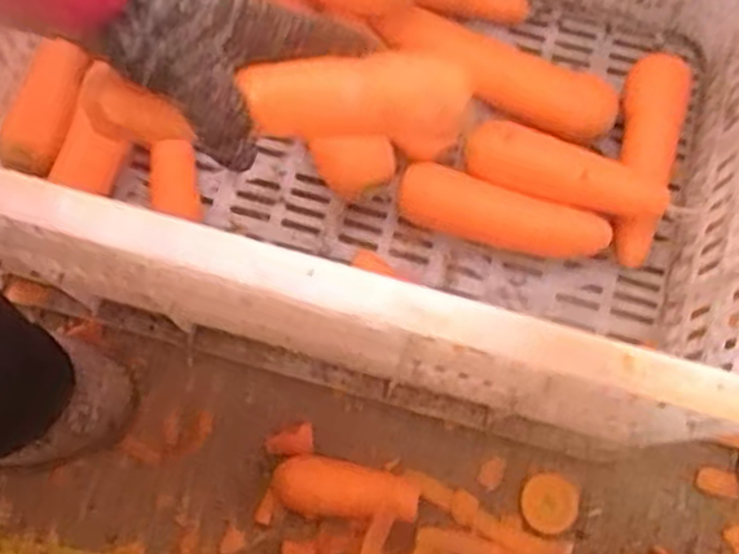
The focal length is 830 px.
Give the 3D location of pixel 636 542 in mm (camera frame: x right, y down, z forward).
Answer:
(180, 179, 566)

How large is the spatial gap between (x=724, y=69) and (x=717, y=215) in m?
0.127

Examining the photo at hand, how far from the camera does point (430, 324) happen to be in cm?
30.2

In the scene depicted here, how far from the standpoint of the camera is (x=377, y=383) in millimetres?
568

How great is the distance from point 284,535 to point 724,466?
0.987 feet

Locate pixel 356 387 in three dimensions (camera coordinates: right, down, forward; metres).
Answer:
(-0.009, 0.076, 0.571)

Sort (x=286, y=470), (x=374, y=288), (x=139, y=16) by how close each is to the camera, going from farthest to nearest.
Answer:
(x=286, y=470)
(x=139, y=16)
(x=374, y=288)

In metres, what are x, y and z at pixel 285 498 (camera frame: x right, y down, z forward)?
(-0.055, 0.145, 0.542)

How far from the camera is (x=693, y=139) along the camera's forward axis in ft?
2.090

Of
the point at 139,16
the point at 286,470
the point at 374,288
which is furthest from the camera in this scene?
the point at 286,470

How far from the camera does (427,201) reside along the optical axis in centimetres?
59.9

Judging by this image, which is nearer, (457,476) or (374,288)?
(374,288)

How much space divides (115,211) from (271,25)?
0.138m

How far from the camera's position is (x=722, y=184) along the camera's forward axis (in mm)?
551

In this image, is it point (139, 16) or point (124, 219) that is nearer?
point (124, 219)

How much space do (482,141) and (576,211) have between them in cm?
8.1

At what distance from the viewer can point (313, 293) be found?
304mm

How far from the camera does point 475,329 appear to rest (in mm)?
300

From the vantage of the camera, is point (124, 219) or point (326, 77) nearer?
point (124, 219)

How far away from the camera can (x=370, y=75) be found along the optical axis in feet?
1.236

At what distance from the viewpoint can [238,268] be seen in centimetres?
30.3

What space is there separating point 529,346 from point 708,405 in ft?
0.214

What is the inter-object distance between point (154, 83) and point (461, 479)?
0.339 meters
